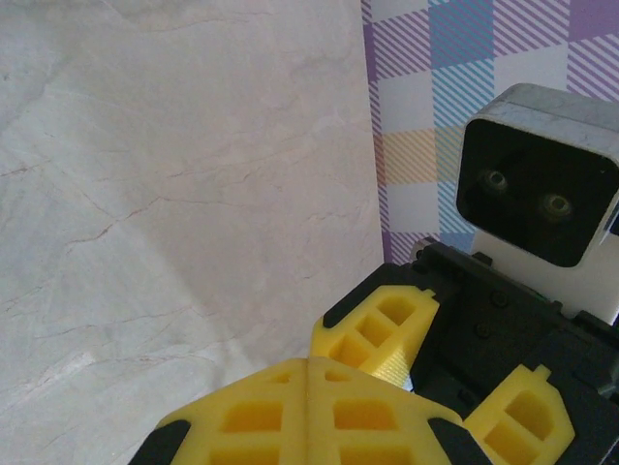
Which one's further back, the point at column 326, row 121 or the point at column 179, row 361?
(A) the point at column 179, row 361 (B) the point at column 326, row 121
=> (B) the point at column 326, row 121
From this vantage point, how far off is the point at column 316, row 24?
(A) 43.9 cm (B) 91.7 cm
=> (A) 43.9 cm
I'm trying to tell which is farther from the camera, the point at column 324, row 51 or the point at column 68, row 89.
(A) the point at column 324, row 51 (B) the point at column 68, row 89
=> (A) the point at column 324, row 51
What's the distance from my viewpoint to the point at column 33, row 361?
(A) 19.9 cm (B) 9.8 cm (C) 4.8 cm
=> (A) 19.9 cm
